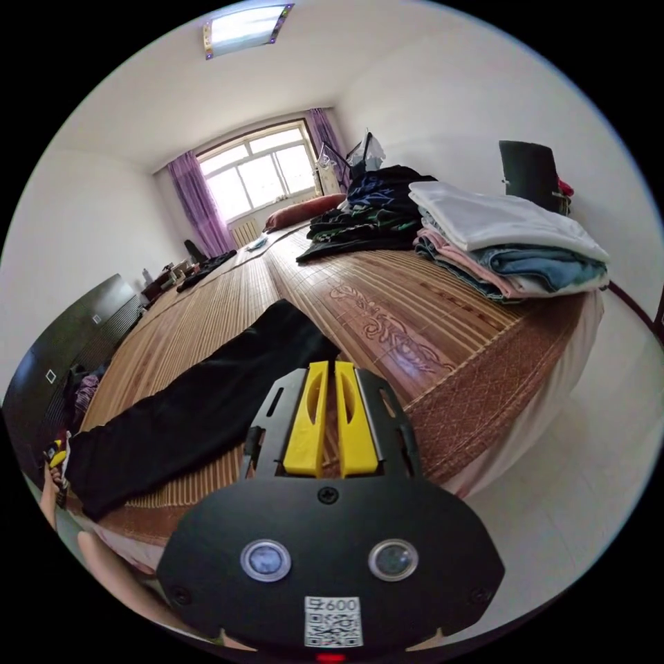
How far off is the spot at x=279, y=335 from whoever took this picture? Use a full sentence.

Seen from the camera, the spot at x=279, y=335 lies at a depth of 41.9 centimetres.

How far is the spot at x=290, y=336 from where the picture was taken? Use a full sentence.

The distance between the lens and the spot at x=290, y=336 is 40.2 centimetres.

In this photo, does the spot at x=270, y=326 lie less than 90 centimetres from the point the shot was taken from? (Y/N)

Y

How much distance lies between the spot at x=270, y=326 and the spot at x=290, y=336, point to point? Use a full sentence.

Measured in 3D, the distance from the spot at x=270, y=326 to the spot at x=290, y=336 is 7.0 centimetres.

